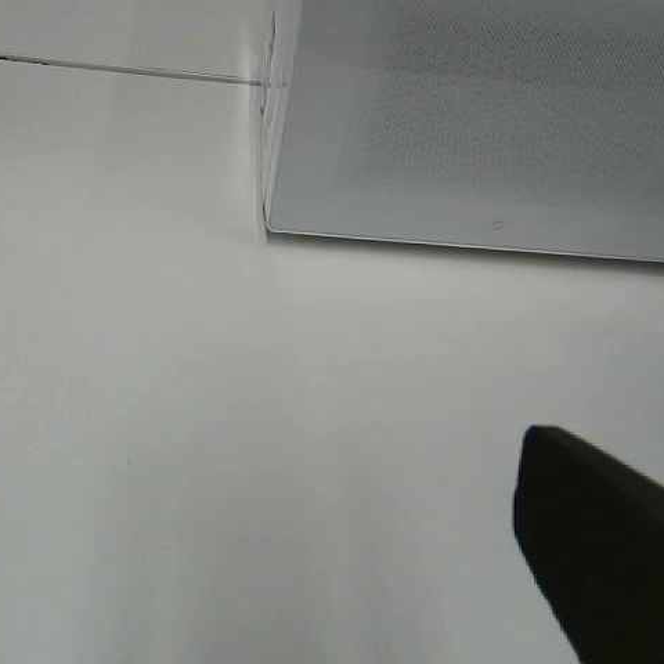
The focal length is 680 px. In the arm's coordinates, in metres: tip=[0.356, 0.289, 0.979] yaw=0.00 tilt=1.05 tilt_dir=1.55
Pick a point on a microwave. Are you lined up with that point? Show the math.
Microwave: at (498, 125)
Spot straight below the gripper: below the image
Error right in the image ≈ 0.162 m
Error up in the image ≈ 0.296 m
Image right, in the arm's axes = (cos(yaw), sin(yaw)) = (cos(0.00), sin(0.00)) = (1.000, 0.000)
Image up, in the arm's axes = (-sin(yaw), cos(yaw)) = (0.000, 1.000)
Move = error right × image right + error up × image up = 0.162 × (1.000, 0.000) + 0.296 × (0.000, 1.000) = (0.162, 0.296) m
Goal = tip + move = (0.356, 0.289) + (0.162, 0.296) = (0.518, 0.585) m
Distance to move = √(0.162² + 0.296²) = 0.337 m
Lined up (within 0.02 m)? 0.337 ≥ 0.02, so no
